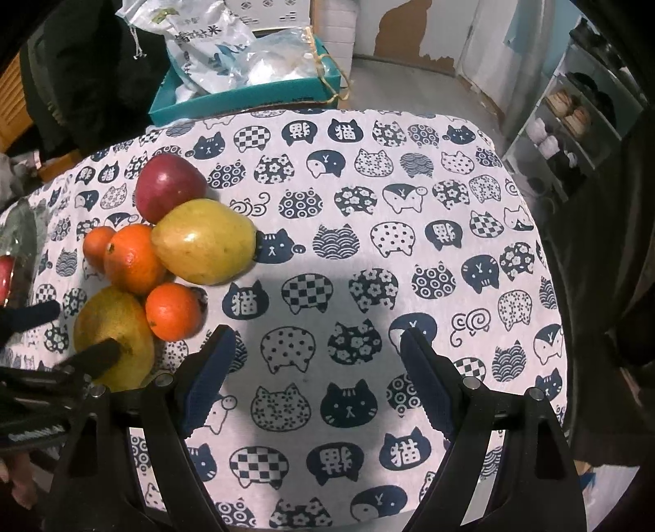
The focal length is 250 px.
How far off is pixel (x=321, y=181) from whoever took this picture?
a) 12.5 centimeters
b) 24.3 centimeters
b
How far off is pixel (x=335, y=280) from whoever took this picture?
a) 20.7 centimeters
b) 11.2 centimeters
a
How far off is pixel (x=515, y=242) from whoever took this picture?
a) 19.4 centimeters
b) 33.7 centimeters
a
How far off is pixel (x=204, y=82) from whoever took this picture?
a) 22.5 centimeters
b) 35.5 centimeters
b
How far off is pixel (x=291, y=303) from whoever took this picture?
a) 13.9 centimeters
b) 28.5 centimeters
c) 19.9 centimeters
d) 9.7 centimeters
c
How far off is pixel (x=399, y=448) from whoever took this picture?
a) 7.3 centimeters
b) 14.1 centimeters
b
